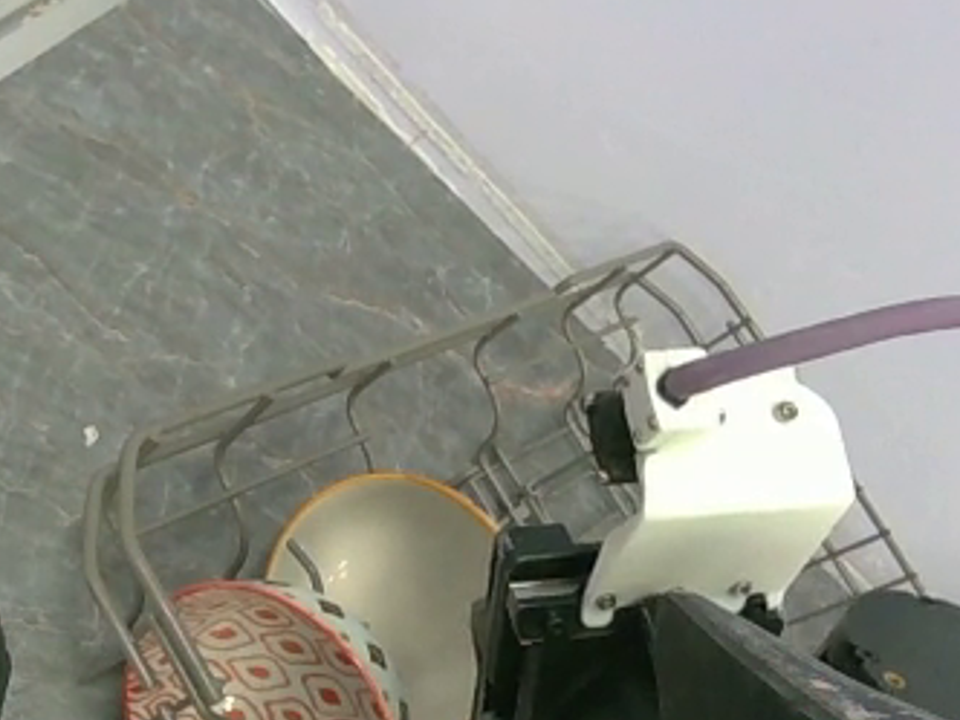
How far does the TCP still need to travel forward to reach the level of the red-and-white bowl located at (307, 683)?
113 millimetres
